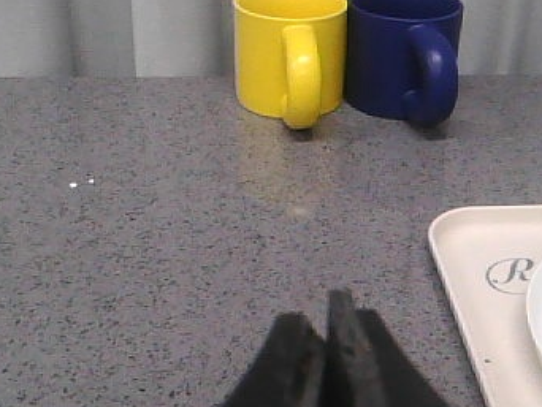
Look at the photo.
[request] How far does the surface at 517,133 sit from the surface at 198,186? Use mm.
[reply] Around 246 mm.
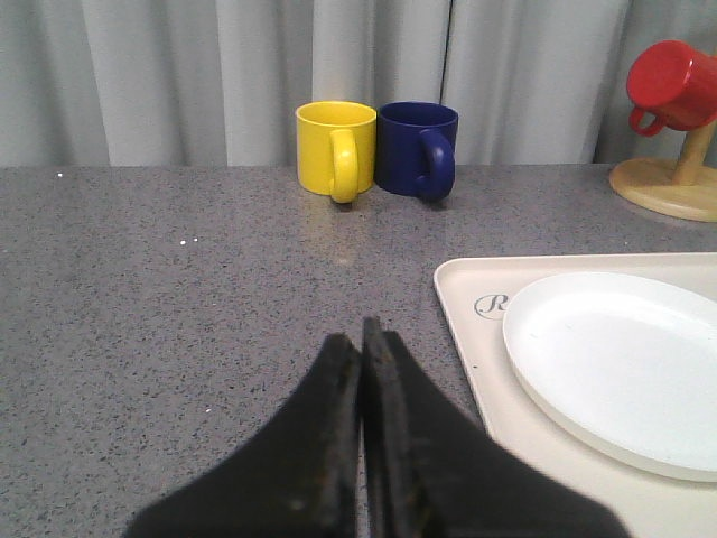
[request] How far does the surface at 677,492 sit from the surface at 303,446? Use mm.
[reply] Around 300 mm.
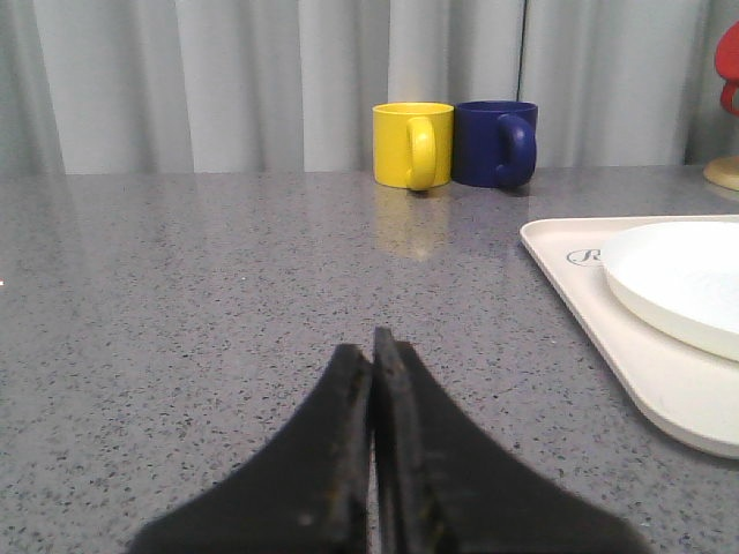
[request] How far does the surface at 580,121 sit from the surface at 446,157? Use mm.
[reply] Around 191 mm.
